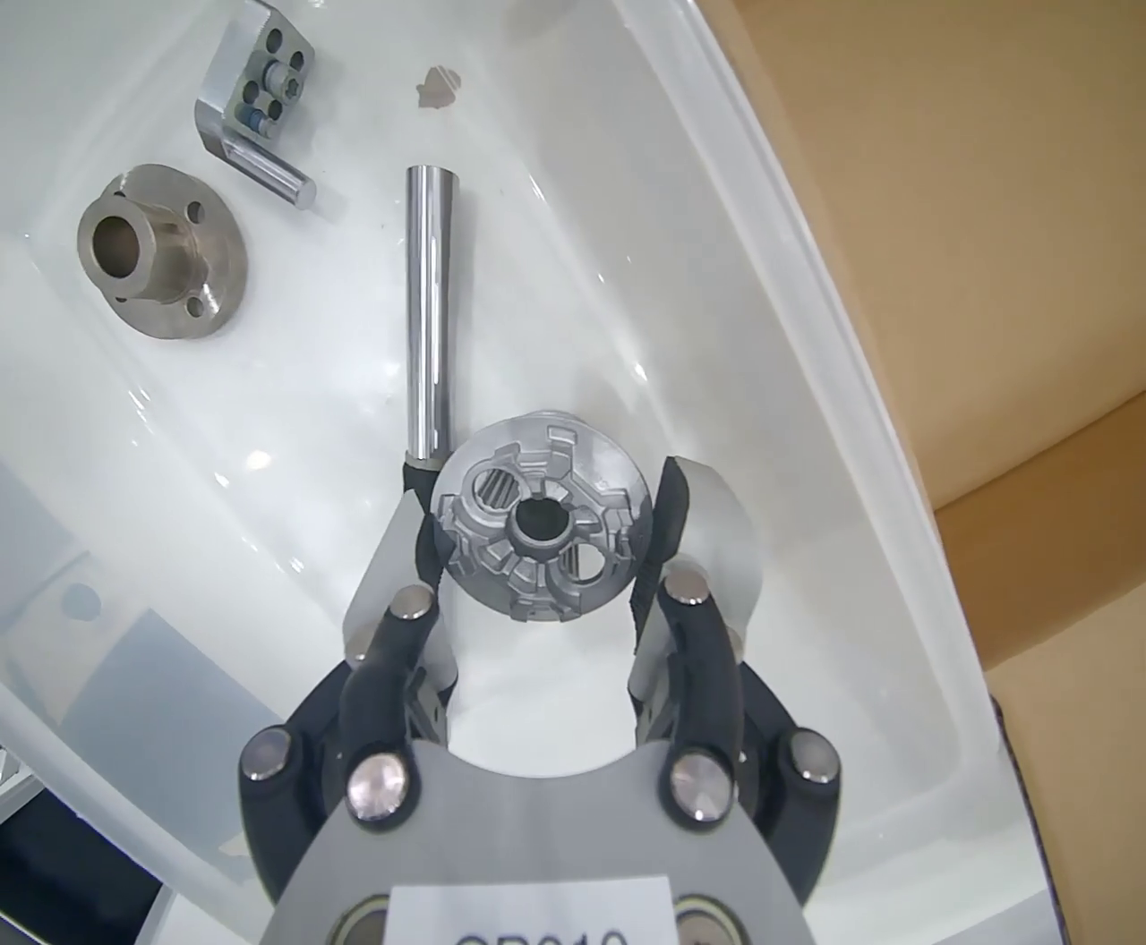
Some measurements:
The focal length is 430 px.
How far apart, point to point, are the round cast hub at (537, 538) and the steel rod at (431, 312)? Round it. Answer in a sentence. The vector from the round cast hub to the steel rod has a length of 9 centimetres.
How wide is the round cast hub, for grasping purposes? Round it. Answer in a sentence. Edge to edge, the round cast hub spans 6 centimetres.
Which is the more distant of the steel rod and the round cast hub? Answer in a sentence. Between the steel rod and the round cast hub, the more distant from the lens is the steel rod.
